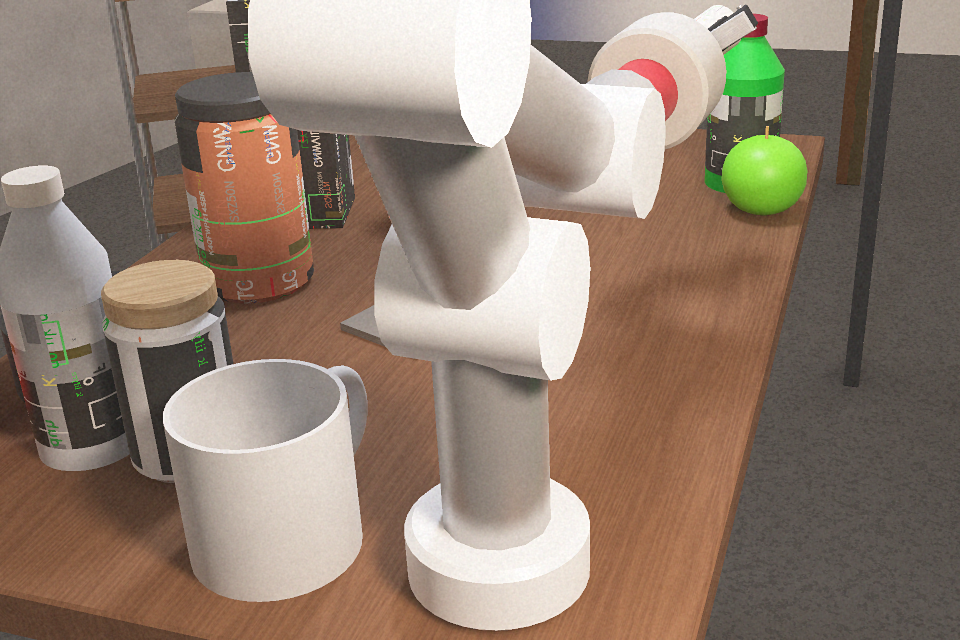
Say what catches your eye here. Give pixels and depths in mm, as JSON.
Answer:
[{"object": "bottle", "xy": [58, 324], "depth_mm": 643}, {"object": "jar", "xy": [160, 347], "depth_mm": 623}]

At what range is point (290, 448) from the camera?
1.780 feet

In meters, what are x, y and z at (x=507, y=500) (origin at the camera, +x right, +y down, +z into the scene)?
(0.012, 0.081, 0.535)

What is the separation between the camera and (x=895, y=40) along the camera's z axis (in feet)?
7.190

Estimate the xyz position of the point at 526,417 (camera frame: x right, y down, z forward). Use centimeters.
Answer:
(2.0, 4.3, 52.1)

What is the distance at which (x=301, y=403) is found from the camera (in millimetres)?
621

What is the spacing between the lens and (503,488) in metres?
0.532

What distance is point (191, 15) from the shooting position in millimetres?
2701

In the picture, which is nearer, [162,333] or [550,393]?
[162,333]

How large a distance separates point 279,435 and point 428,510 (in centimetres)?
10.4

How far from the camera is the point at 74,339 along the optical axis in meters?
0.650

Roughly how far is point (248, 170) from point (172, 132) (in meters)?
3.565

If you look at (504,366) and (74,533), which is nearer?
(504,366)

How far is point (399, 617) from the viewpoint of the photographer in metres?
0.561

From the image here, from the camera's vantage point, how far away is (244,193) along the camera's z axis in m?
0.829

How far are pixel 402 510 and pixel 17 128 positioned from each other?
11.170 feet

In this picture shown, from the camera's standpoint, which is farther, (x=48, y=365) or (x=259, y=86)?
(x=48, y=365)

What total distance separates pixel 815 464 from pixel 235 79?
1711 mm
